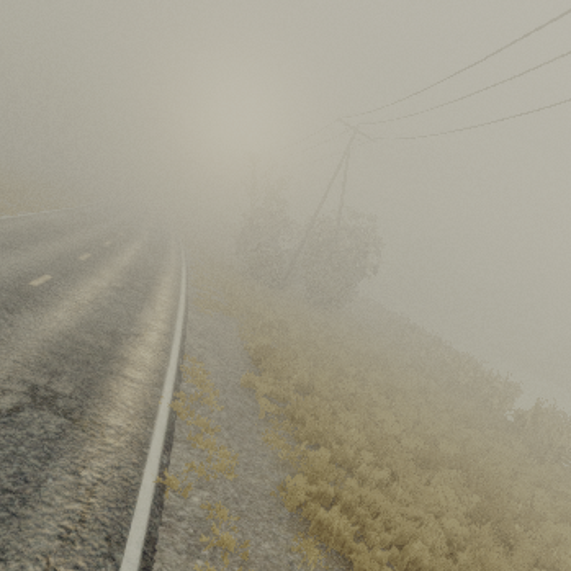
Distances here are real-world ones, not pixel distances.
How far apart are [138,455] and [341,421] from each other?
6229mm

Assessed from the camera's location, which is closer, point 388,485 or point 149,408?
point 149,408

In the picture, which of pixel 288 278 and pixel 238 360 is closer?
pixel 238 360

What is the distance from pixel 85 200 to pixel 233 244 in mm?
18327

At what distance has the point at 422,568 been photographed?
7.02m

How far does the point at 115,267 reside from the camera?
2023cm

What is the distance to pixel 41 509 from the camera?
5395mm

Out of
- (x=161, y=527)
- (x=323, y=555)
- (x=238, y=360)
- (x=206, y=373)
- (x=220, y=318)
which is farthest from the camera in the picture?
(x=220, y=318)

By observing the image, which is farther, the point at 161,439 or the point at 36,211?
the point at 36,211

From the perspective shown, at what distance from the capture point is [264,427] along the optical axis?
34.4 feet

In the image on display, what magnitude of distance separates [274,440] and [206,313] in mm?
10218

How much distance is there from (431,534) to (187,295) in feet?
49.7

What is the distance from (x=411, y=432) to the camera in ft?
45.7

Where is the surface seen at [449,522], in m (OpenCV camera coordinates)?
(2.86, 4.14, 8.47)

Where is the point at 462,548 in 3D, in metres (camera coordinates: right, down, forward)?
(3.08, 4.58, 8.37)

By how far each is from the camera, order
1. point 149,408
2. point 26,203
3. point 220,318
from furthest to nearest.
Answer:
point 26,203
point 220,318
point 149,408

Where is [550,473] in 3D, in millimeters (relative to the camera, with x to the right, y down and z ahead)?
(7291, 5157, 13238)

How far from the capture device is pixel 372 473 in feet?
32.5

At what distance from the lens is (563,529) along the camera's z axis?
31.2 feet

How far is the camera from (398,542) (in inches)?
305

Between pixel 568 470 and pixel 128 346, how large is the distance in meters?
14.0

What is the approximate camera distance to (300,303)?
29.8 meters
